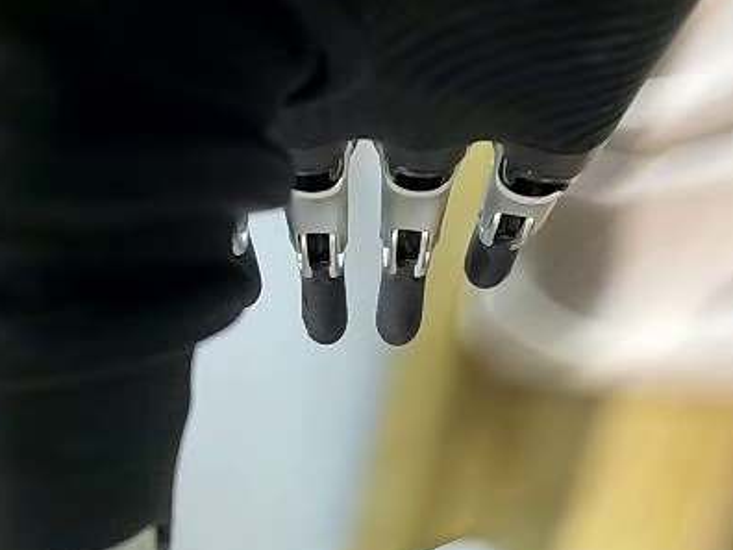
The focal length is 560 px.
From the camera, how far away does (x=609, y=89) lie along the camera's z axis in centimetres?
7.8

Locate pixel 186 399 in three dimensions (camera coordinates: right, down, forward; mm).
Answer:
(-20, 14, 60)

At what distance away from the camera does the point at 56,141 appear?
4.3 cm

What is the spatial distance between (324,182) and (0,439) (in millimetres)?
82

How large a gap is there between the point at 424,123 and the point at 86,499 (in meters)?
0.06

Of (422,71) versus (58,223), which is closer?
(58,223)

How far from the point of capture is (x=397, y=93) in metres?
0.07

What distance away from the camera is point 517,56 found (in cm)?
6.9

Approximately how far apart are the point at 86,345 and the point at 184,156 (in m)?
0.02

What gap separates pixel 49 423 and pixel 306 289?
0.337 ft

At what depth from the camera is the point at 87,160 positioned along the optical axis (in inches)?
1.77

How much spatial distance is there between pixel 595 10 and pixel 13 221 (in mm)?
61

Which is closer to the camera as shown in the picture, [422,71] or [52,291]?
[52,291]

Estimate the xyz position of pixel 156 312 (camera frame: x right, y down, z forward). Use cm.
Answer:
(-2.0, 0.4, 5.2)

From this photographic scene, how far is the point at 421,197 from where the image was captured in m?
0.13

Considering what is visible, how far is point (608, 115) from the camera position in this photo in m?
0.09

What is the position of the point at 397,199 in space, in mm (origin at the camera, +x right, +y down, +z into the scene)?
(7, -16, 128)

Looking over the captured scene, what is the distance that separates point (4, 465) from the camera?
0.153 ft

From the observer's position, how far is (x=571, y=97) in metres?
0.08

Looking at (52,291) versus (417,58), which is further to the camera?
(417,58)

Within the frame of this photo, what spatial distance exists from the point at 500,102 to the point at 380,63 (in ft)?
0.06
